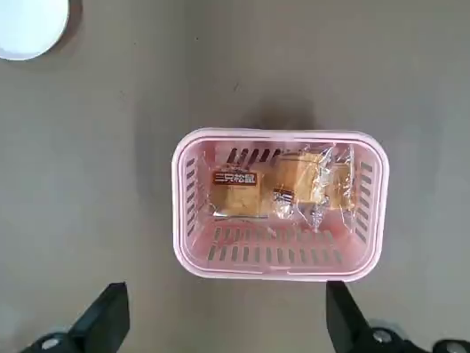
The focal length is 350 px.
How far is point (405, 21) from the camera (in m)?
0.539
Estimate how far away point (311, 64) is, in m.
0.557
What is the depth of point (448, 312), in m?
0.621
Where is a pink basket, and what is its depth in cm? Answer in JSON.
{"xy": [233, 248], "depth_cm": 52.3}
